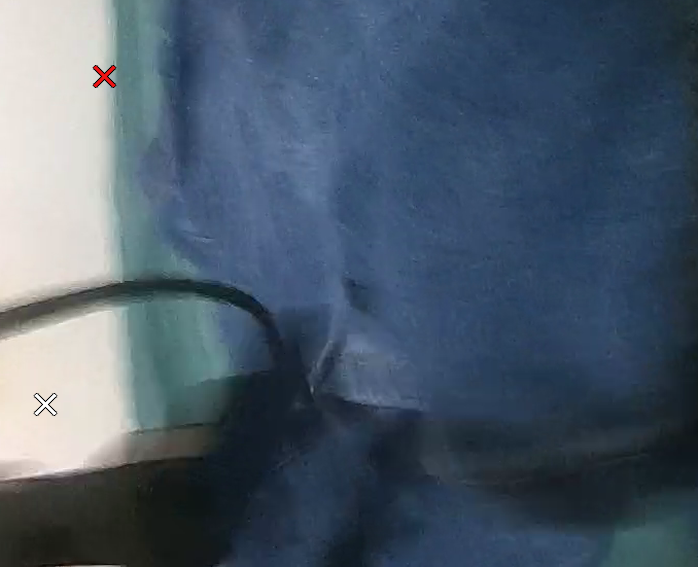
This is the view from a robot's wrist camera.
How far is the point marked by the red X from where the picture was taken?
103.3 centimetres
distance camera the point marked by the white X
110.4 centimetres
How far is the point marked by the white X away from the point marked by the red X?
61.3 centimetres
